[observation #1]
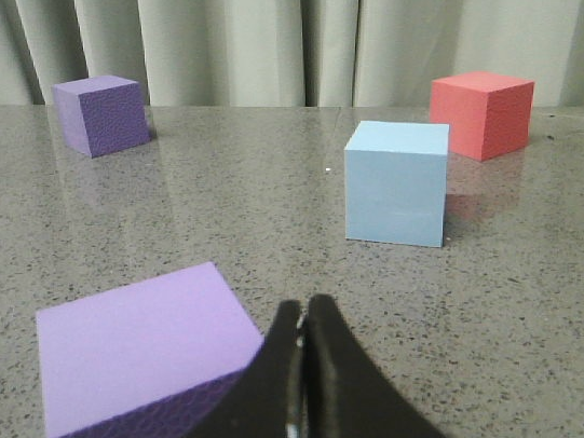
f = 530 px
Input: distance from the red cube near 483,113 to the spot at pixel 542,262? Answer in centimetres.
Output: 17.0 cm.
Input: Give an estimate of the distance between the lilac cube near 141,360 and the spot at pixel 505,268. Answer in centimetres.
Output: 21.4 cm.
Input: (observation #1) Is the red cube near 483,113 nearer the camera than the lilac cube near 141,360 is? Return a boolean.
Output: False
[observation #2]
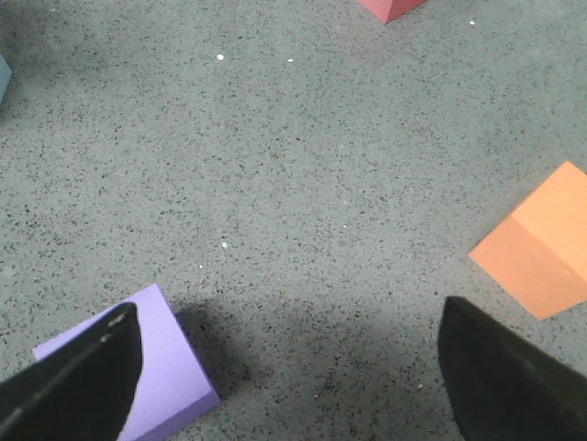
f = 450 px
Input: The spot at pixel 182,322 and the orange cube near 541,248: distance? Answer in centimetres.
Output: 21.2 cm.
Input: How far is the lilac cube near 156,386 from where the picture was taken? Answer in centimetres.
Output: 20.5 cm.
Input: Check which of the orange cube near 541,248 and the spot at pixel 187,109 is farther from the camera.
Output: The spot at pixel 187,109.
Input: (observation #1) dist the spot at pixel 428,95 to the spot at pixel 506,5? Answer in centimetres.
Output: 12.6 cm.
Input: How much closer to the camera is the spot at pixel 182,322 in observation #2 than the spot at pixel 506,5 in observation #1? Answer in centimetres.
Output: 28.3 cm.
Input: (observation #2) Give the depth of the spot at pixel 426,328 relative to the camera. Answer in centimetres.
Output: 28.6 cm.
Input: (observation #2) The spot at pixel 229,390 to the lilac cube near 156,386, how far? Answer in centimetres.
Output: 6.6 cm.
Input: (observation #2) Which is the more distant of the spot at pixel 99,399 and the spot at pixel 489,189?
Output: The spot at pixel 489,189.
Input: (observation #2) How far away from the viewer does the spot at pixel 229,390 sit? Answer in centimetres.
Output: 26.1 cm.
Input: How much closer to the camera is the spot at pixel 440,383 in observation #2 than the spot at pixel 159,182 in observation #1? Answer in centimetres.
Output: 16.1 cm.
